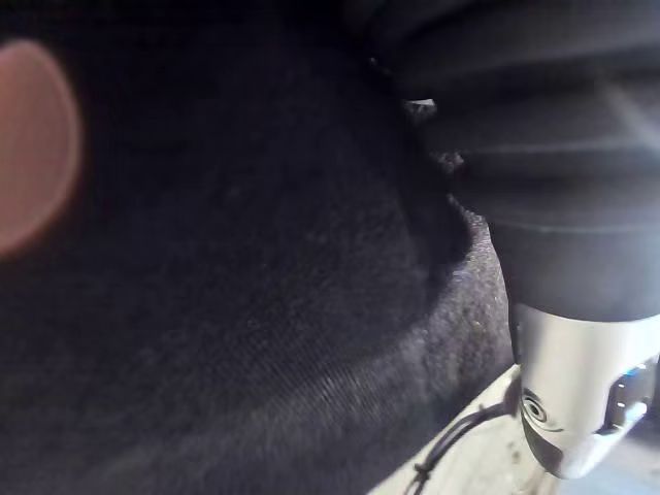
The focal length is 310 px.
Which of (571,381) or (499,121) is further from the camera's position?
(571,381)

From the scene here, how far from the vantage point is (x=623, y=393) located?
7.9 cm

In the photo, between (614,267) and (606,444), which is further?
(606,444)

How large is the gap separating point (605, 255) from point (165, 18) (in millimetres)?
102

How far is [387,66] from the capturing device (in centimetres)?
7.3

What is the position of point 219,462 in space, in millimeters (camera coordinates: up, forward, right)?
(-61, 90, -35)

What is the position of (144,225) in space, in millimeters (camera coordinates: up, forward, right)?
(8, 78, -49)

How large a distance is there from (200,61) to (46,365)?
70 mm

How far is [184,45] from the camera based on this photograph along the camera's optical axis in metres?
0.07

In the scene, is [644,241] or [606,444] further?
[606,444]

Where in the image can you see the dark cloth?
(207,268)

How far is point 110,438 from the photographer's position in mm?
78

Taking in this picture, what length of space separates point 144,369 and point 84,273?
0.03 meters

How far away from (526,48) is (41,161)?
115 millimetres

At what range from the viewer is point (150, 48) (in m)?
0.06

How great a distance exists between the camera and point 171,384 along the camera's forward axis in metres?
0.08

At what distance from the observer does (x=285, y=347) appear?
0.324 ft

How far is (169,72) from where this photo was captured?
0.06 metres
